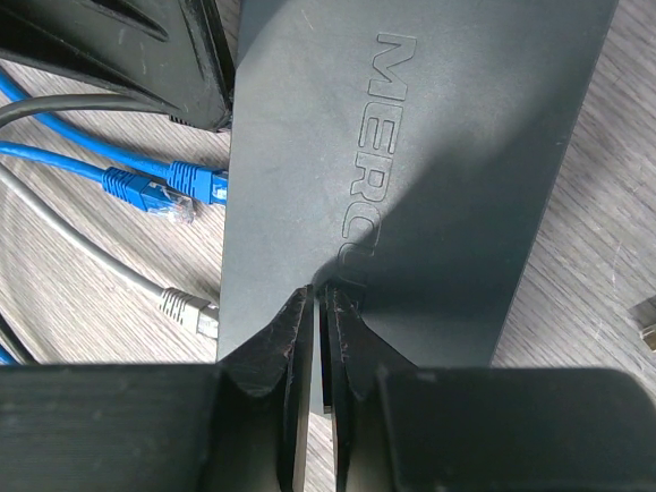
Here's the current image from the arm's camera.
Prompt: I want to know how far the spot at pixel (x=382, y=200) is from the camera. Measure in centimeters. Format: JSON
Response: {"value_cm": 13.5}

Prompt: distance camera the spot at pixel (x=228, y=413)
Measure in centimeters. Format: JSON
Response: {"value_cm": 4.2}

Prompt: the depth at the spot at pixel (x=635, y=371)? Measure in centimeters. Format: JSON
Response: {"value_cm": 14.6}

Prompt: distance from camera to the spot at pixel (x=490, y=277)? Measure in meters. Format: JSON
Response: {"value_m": 0.129}

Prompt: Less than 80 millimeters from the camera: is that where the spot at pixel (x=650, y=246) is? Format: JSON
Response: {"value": false}

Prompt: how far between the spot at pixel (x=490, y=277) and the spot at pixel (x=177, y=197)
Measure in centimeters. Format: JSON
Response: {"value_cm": 12.7}

